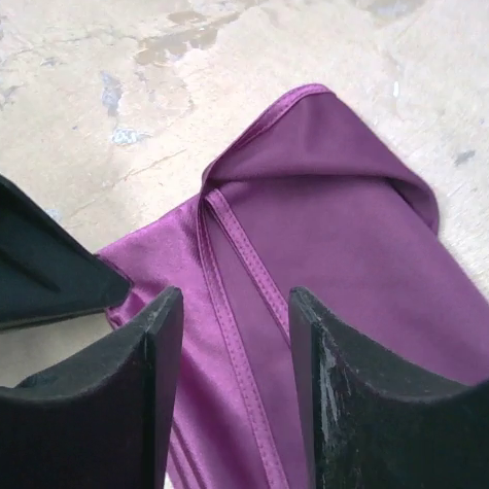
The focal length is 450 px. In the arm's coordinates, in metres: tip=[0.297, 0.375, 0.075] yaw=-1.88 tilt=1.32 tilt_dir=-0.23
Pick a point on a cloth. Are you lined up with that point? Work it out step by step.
Cloth: pixel (309, 215)
Going straight down, the gripper lands at: (276, 334)
Error right in the picture ≈ 0.020 m
Error up in the picture ≈ 0.054 m
Picture right, in the arm's axes = (cos(yaw), sin(yaw)) = (cos(-1.88), sin(-1.88)) = (-0.304, -0.953)
Picture up, in the arm's axes = (-sin(yaw), cos(yaw)) = (0.953, -0.304)
Move = error right × picture right + error up × picture up = 0.020 × (-0.304, -0.953) + 0.054 × (0.953, -0.304) = (0.045, -0.035) m
Target = tip + move = (0.297, 0.375) + (0.045, -0.035) = (0.342, 0.340) m
Distance to move = √(0.045² + (-0.035)²) = 0.057 m
Lined up (within 0.02 m)? 0.057 ≥ 0.02, so no
